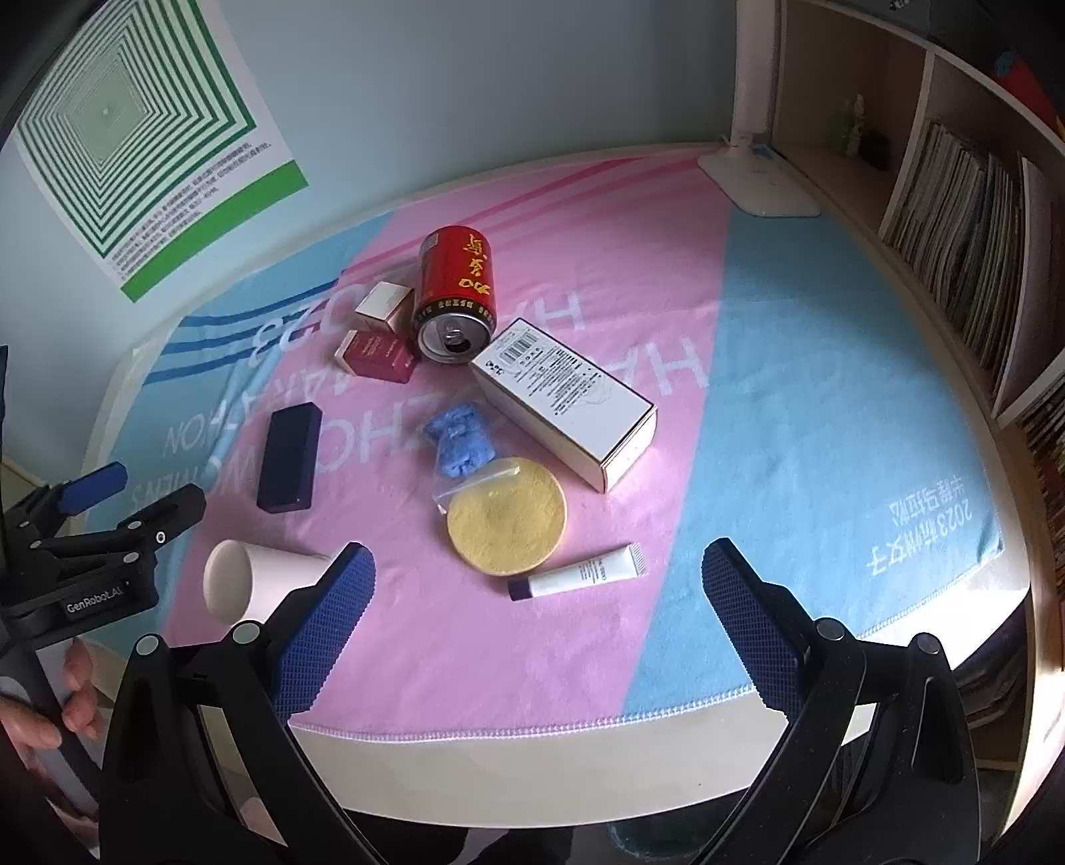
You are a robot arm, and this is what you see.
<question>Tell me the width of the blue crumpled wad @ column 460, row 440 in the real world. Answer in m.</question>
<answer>0.037</answer>
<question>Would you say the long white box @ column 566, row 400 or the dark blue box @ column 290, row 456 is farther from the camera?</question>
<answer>dark blue box</answer>
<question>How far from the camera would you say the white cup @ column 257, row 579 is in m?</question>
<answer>0.174</answer>
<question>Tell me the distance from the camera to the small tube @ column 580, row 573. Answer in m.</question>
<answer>0.224</answer>
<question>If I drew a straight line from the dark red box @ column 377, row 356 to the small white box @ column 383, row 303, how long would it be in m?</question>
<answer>0.049</answer>
